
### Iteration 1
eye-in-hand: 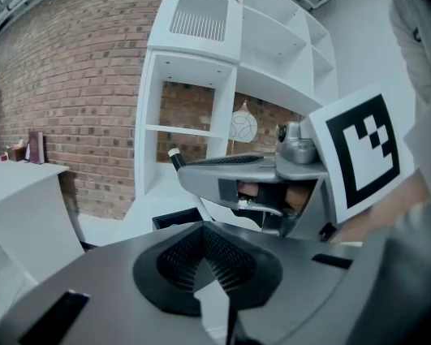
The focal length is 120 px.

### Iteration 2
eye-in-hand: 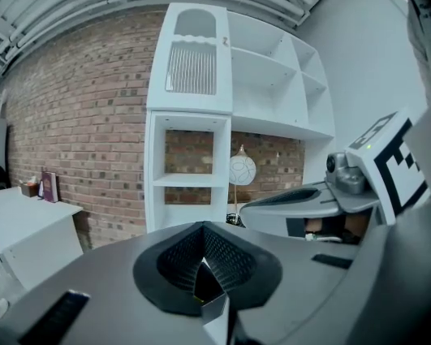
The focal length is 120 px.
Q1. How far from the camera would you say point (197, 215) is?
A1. Roughly 26.3 inches from the viewpoint.

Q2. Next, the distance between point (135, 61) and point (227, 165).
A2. Straight line: 35.7 inches.

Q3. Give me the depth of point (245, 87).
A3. Estimated at 25.7 inches.

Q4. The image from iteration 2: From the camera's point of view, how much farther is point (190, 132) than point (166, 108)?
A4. I'd say 12.8 inches.

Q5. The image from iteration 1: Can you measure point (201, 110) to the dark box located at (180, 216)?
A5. They're about 23.3 inches apart.

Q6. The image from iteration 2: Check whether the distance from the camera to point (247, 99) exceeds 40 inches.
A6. no

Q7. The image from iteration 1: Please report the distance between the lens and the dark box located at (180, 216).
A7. 7.4 inches.

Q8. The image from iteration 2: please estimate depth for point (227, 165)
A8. 17.3 inches from the camera.

